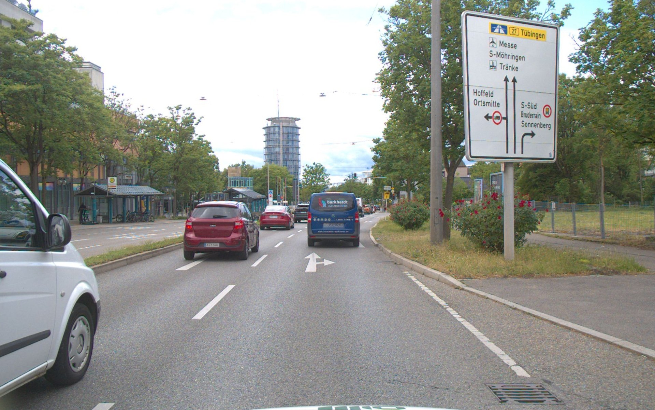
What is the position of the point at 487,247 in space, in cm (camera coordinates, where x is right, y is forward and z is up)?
(410, 1460, -116)

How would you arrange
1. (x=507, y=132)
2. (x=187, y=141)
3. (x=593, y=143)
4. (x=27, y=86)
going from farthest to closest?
(x=187, y=141) > (x=27, y=86) > (x=593, y=143) > (x=507, y=132)

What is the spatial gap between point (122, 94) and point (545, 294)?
2340 inches

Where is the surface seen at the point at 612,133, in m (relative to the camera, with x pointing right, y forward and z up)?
(8.57, 16.90, 2.00)

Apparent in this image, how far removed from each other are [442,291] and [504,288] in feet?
3.34

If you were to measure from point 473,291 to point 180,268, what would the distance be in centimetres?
687

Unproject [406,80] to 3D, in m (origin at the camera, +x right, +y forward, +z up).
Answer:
(2.36, 17.61, 3.70)

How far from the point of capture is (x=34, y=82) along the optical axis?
32076 mm

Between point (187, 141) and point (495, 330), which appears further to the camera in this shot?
point (187, 141)

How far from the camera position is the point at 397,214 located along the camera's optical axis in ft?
92.4

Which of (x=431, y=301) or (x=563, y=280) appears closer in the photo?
(x=431, y=301)

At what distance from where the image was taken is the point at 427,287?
994cm

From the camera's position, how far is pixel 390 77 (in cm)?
1852

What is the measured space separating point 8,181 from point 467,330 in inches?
207

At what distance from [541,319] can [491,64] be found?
641cm

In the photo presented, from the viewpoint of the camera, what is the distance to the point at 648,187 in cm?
7447

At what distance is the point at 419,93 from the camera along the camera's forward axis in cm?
1754

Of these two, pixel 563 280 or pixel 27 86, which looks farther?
pixel 27 86

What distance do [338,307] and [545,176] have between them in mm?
66169

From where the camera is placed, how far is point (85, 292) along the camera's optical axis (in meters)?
4.67

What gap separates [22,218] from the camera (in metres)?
3.85

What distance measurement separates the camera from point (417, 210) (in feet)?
90.3

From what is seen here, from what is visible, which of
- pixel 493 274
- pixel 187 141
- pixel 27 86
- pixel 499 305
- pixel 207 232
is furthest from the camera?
pixel 187 141
